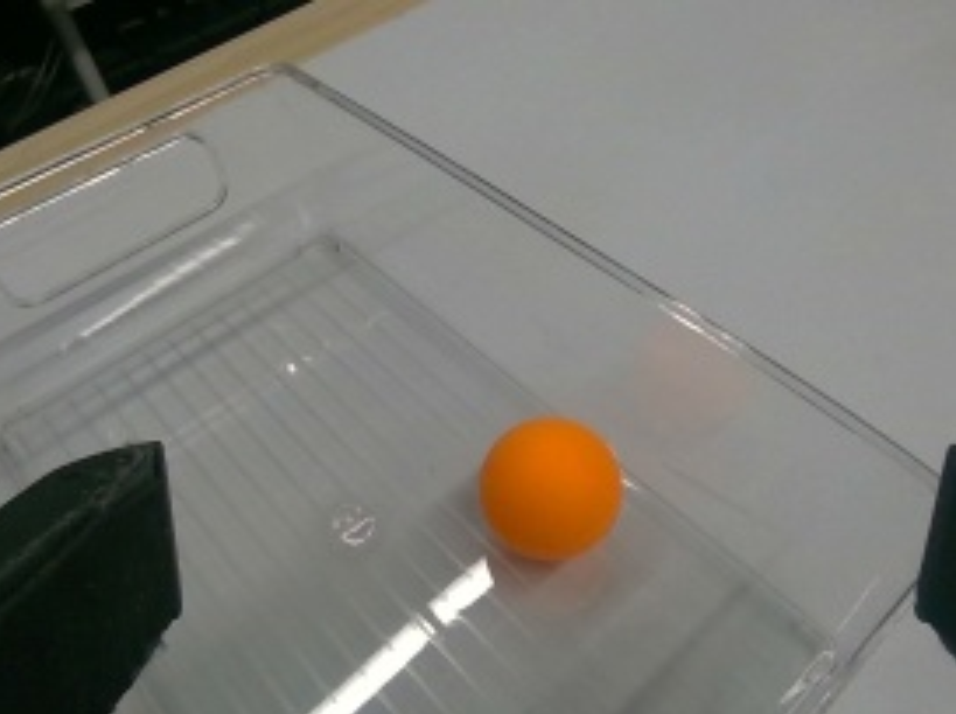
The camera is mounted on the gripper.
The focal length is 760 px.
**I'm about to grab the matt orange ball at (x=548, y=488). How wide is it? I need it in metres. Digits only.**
0.04

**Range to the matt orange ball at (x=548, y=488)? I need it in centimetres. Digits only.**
20

